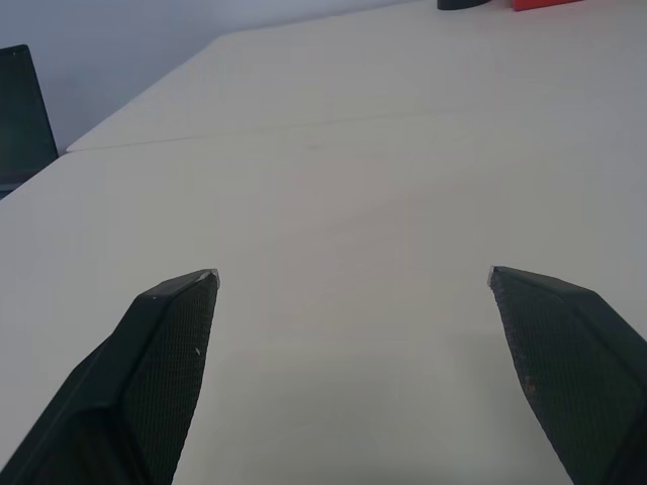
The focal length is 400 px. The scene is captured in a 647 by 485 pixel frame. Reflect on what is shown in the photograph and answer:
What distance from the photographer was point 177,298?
0.077 m

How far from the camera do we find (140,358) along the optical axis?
61 mm

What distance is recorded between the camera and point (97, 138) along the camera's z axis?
1.358 ft

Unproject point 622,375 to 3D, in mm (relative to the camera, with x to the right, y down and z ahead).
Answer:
(45, 20, 59)

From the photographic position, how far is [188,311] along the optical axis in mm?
82

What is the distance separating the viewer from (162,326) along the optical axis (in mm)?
69

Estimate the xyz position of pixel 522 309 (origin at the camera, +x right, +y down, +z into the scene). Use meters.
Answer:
(0.044, 0.015, 0.088)

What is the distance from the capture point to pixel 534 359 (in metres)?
0.083

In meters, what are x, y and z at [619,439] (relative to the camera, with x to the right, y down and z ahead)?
(0.047, 0.031, 0.062)

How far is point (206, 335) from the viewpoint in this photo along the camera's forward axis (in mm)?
94

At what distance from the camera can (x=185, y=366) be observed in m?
0.078

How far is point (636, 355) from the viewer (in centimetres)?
6.0
